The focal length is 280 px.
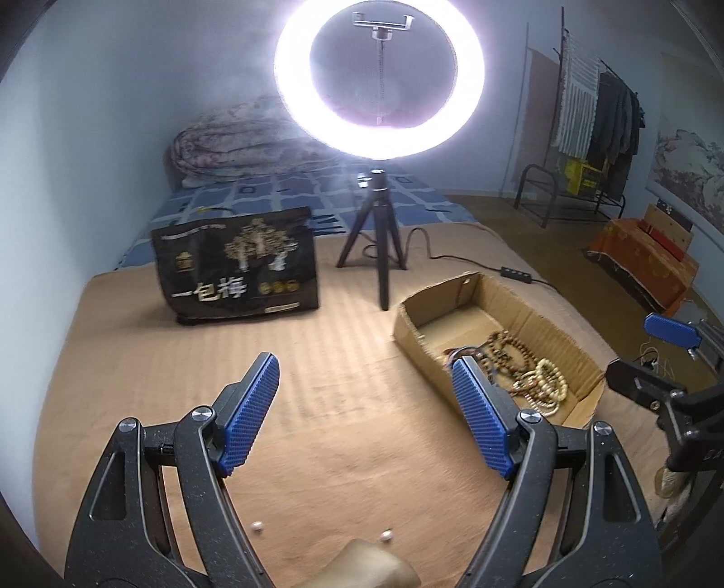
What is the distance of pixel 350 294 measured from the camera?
1.470ft

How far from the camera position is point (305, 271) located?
377mm

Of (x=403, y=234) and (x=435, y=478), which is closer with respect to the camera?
(x=435, y=478)

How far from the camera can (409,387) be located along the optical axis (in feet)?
1.029

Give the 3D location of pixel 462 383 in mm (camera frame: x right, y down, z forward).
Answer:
(37, 36, 94)

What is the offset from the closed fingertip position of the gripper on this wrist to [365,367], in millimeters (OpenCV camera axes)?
(4, 67, 204)

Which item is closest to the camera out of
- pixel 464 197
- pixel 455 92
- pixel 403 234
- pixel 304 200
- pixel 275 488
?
pixel 275 488

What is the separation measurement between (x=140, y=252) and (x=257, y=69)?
1.018m

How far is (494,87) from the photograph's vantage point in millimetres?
1421

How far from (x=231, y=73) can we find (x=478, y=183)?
1.804 metres

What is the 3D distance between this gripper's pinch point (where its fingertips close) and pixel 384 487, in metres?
0.183

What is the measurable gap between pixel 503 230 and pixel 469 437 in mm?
1495

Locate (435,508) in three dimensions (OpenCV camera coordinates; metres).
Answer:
(0.070, 0.214, 0.198)

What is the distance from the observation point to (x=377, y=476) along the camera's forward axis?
22.6 cm

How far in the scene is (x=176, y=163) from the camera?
817mm

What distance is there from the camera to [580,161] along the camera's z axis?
1.489 metres

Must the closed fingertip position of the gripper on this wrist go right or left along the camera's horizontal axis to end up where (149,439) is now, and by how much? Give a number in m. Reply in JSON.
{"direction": "left", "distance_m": 0.064}

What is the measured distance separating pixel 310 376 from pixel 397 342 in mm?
121

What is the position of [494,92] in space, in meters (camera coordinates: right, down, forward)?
(0.927, -1.352, 1.445)

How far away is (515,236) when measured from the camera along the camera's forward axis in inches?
56.26

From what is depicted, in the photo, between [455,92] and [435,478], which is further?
[455,92]

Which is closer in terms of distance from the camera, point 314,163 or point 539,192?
point 314,163

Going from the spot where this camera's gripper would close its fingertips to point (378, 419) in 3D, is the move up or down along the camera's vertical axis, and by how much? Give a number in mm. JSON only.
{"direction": "down", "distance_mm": 111}

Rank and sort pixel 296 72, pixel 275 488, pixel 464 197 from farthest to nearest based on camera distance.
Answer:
pixel 464 197
pixel 296 72
pixel 275 488

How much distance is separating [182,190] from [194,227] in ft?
2.731

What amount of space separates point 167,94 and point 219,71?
33.8 centimetres

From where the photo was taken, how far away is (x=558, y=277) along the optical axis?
1.132 meters
